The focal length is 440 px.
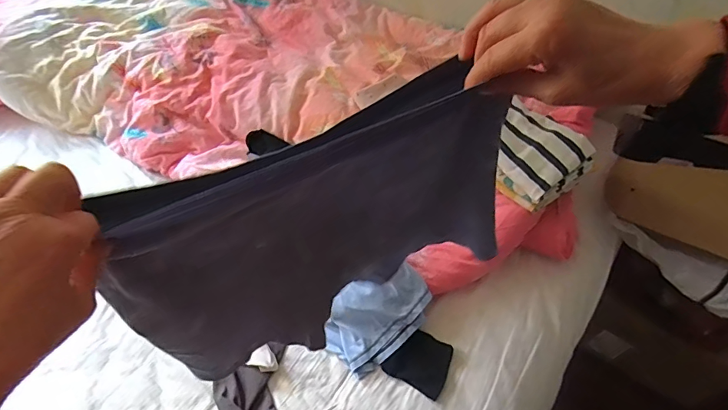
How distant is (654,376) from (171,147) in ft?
4.610

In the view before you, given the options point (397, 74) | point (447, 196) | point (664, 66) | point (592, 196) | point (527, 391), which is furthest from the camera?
point (397, 74)

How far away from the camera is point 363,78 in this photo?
1.064 metres

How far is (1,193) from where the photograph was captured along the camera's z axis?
9.40 inches

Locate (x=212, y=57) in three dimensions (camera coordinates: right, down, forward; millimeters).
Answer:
(-390, -378, 1127)

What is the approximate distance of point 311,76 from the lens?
107.4 cm

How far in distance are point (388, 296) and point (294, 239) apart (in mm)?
433

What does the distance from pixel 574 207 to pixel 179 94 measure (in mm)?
973

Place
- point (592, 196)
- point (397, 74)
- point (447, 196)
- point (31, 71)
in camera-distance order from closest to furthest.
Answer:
point (447, 196) → point (592, 196) → point (397, 74) → point (31, 71)

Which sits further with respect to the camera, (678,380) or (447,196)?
(678,380)

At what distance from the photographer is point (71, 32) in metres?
1.220

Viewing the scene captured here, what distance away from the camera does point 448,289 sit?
85.1cm

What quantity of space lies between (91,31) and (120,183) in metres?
0.456

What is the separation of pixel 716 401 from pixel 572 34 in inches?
48.52

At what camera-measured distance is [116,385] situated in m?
0.822

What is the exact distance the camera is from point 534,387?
2.537 feet

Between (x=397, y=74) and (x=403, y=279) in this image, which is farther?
(x=397, y=74)

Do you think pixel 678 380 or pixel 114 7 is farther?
pixel 114 7

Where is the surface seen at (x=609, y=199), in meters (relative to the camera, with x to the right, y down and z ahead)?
(0.503, -0.012, 0.898)

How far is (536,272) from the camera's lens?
900 millimetres

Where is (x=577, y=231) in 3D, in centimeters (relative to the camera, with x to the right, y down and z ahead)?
(44.8, 5.5, 91.8)

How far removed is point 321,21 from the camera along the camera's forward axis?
3.925 feet

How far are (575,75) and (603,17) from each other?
3.6cm
